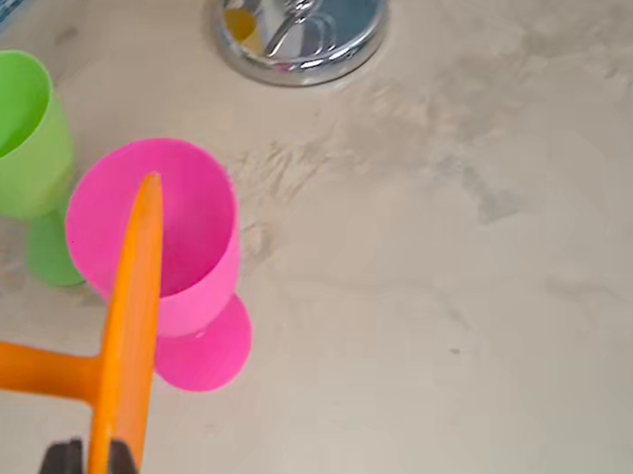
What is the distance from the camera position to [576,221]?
48.2 centimetres

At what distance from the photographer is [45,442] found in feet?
1.29

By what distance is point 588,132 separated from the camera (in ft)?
1.68

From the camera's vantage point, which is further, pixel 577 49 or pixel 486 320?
pixel 577 49

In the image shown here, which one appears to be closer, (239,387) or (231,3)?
(239,387)

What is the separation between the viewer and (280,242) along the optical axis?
1.524 feet

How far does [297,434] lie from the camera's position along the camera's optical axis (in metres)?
0.41

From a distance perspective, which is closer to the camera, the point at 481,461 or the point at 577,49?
the point at 481,461

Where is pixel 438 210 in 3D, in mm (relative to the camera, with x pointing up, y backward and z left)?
(21, -481, -77)

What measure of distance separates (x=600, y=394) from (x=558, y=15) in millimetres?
277

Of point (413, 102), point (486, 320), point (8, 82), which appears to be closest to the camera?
point (8, 82)

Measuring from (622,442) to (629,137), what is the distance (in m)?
0.20

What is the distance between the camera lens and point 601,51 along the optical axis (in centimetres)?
54.3

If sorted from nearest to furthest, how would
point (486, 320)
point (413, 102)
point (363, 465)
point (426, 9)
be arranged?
1. point (363, 465)
2. point (486, 320)
3. point (413, 102)
4. point (426, 9)

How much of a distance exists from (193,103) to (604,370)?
0.32 metres

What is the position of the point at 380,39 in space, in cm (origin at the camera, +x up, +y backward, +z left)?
(15.6, -53.6, -5.0)

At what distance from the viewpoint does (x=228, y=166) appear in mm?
489

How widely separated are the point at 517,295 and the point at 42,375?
0.39 m

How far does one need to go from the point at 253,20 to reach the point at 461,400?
31.3 centimetres

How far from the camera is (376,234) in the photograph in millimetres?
471

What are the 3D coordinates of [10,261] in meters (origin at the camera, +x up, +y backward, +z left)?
(-0.024, -0.445, 0.241)

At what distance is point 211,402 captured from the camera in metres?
0.41

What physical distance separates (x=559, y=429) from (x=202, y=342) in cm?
20.4
